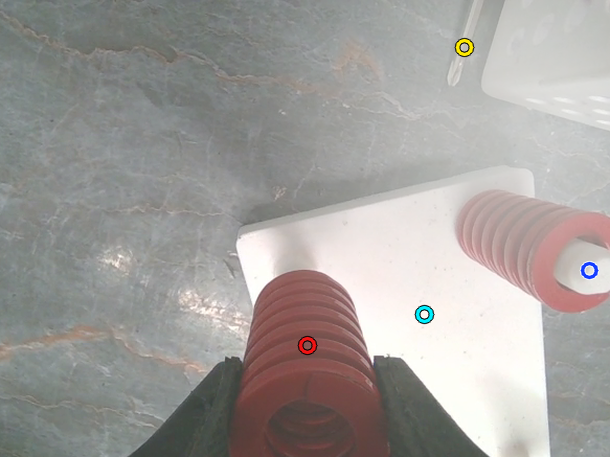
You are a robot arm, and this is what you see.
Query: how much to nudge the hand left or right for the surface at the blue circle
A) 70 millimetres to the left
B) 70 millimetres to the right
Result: B
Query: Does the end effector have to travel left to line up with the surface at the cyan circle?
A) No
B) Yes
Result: A
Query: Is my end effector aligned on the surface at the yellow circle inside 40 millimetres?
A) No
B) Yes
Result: A
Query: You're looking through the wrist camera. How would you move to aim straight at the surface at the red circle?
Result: 4 millimetres to the left / 18 millimetres up.
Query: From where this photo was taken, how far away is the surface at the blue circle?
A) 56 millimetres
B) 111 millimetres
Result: B
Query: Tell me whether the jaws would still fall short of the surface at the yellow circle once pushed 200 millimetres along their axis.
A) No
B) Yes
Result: A
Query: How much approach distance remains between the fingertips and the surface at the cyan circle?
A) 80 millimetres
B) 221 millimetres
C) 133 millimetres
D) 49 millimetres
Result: A
